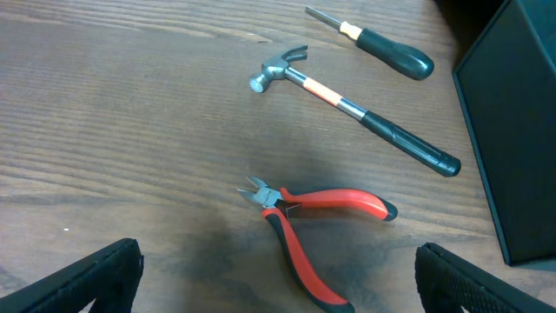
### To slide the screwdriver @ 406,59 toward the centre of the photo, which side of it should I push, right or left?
right

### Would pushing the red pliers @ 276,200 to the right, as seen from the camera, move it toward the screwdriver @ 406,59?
yes

